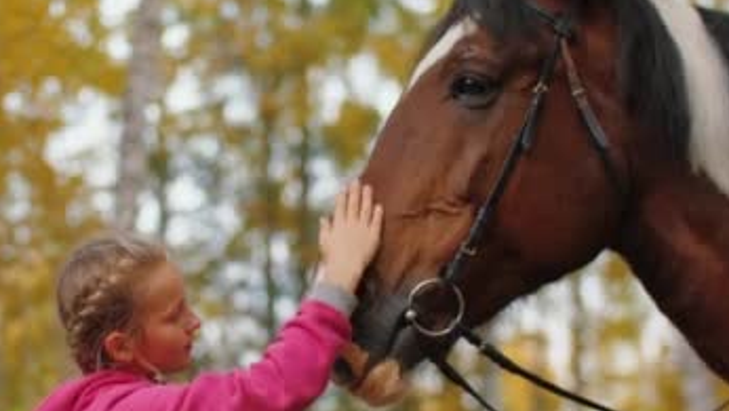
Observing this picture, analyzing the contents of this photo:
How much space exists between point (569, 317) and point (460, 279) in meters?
17.5

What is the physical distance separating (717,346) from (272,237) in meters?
13.6

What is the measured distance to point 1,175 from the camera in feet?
41.3

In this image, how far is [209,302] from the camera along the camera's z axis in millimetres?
17169

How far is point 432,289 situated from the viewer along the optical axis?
9.02 ft

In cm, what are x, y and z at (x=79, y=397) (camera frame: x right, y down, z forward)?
(-56, 38, 255)

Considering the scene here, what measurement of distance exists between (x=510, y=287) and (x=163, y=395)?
0.86 metres

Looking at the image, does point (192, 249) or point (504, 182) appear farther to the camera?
point (192, 249)

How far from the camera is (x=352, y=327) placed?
2.73m

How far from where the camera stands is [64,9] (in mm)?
12519

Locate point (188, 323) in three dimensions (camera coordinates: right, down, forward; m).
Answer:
(-0.35, 0.24, 2.63)

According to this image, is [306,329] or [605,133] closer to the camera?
[306,329]

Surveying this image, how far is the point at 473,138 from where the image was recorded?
9.29ft

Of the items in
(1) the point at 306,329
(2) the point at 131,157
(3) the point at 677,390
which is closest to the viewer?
(1) the point at 306,329

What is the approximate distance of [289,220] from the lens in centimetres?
1626

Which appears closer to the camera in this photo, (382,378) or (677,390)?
(382,378)

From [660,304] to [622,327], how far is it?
15803mm

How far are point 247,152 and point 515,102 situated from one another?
546 inches

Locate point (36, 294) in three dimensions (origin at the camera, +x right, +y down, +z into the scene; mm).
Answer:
(-3820, 1030, 15135)

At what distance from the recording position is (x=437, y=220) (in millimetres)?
2775

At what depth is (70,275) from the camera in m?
2.57

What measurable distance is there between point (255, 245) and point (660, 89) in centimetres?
1391

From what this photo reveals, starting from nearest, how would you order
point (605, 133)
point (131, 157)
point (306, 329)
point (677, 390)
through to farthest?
point (306, 329), point (605, 133), point (131, 157), point (677, 390)
